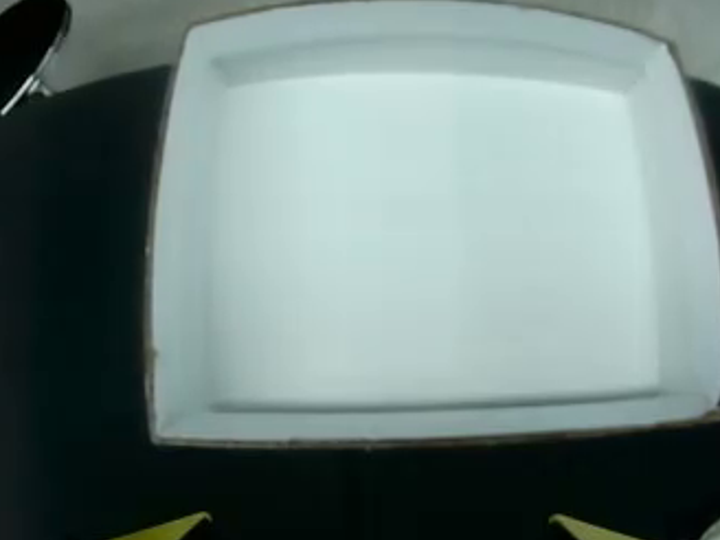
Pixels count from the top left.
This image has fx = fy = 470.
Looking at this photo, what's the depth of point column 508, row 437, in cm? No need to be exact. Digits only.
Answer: 23
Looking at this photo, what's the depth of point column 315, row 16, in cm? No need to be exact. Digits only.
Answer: 30
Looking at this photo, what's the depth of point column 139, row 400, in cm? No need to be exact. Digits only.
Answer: 35
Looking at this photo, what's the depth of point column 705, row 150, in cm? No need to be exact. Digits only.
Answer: 27
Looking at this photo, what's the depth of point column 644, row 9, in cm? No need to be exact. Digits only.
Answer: 82
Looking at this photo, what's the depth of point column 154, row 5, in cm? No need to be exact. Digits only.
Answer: 81
